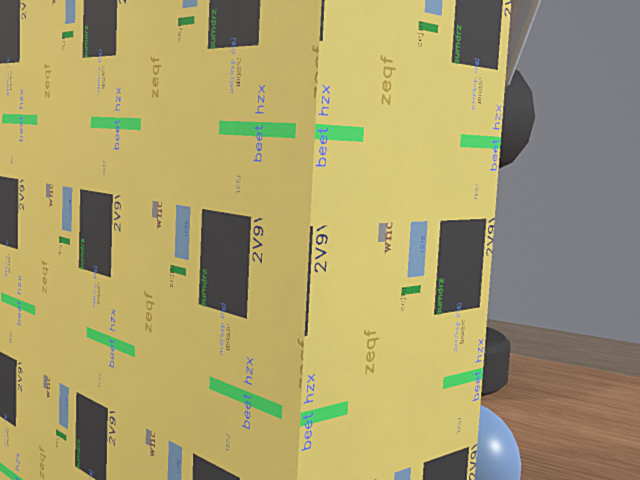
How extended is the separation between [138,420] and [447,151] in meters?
0.092

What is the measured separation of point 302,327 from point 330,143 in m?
0.033

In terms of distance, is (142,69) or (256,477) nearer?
(256,477)

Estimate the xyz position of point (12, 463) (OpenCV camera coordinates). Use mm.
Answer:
(-89, 65, 244)

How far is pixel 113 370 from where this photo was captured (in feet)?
0.654

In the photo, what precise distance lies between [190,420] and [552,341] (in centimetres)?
463.9

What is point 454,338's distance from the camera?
180mm

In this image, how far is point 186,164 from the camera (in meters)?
0.174

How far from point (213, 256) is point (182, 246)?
0.43 inches

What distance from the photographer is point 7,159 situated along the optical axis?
0.238 m

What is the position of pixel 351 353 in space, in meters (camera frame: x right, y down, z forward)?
(0.006, 0.021, 0.158)

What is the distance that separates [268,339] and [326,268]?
18 mm

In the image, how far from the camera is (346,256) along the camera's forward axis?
0.154 m

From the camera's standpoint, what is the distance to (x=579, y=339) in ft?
15.368

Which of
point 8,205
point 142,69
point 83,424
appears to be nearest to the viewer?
point 142,69

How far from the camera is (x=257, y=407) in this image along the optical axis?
16.0 cm

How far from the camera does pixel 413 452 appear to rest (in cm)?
17.5

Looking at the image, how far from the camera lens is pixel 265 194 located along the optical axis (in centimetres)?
15.6

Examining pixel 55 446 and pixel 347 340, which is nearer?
pixel 347 340

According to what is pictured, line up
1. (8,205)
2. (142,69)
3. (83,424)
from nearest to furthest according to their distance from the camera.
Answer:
(142,69) → (83,424) → (8,205)

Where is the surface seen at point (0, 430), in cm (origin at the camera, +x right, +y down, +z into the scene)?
(-9.5, 5.7, 25.0)

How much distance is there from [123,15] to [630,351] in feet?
15.219
